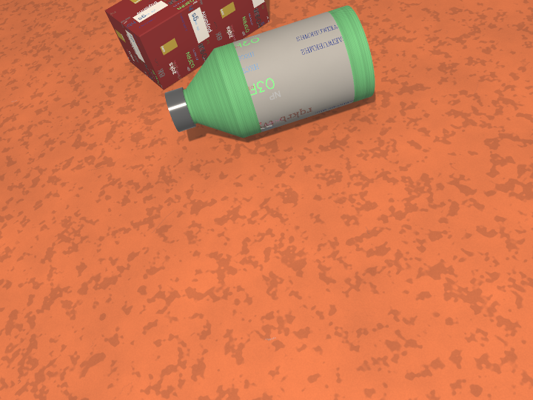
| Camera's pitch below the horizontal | 50 deg |
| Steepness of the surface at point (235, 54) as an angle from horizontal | 7 deg |
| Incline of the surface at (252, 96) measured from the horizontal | 63 deg |
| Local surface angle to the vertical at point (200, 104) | 28 deg |
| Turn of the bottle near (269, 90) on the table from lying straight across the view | 14 deg |
